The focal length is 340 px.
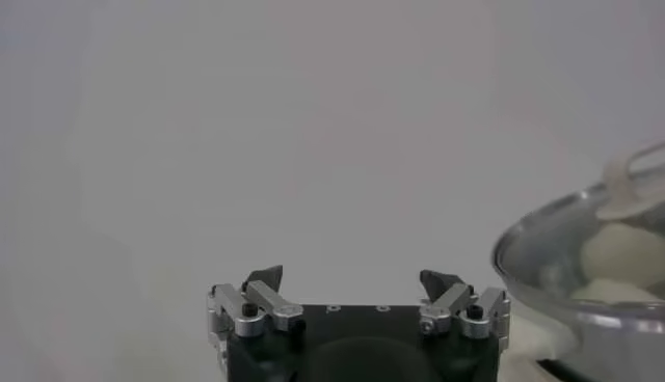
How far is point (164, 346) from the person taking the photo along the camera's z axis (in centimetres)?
54.0

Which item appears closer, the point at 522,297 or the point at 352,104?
the point at 522,297

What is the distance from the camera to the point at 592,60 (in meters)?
0.603

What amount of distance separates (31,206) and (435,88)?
659 mm

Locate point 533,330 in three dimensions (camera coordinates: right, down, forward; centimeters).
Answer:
(14.0, 9.3, 23.7)

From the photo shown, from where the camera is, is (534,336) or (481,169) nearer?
(534,336)

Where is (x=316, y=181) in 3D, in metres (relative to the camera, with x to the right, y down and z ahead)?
(-0.026, -0.025, 0.559)

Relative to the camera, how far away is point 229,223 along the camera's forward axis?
0.546 metres

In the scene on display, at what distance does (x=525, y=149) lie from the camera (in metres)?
0.594

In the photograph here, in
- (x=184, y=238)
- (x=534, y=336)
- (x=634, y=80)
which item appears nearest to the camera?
(x=534, y=336)

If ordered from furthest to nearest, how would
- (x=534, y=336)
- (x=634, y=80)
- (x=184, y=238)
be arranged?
(x=634, y=80)
(x=184, y=238)
(x=534, y=336)

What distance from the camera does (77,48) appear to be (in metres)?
0.512

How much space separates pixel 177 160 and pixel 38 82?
0.748ft

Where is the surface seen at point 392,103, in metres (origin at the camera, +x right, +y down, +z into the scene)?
(0.099, -0.155, 0.568)

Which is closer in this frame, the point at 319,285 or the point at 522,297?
the point at 522,297

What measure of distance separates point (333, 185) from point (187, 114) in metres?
0.254

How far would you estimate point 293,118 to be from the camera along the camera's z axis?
0.552 m

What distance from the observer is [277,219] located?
1.818ft

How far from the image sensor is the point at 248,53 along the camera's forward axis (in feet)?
1.774

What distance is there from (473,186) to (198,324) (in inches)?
19.99

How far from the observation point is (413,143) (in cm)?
57.4

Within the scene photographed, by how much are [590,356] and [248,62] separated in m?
0.541

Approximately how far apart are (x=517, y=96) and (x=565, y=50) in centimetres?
12.2
